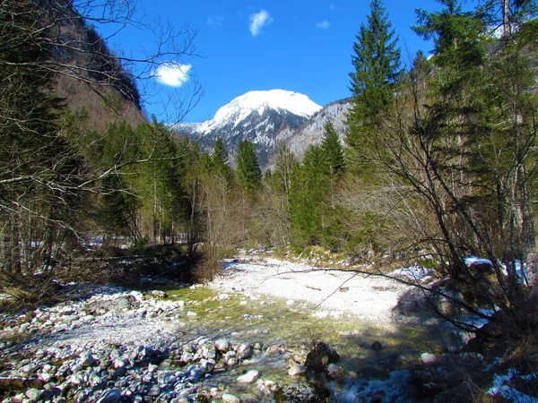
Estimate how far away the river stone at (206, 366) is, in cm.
556.2
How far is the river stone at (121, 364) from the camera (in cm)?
541.0
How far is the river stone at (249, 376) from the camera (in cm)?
509.8
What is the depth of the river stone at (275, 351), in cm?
612.5
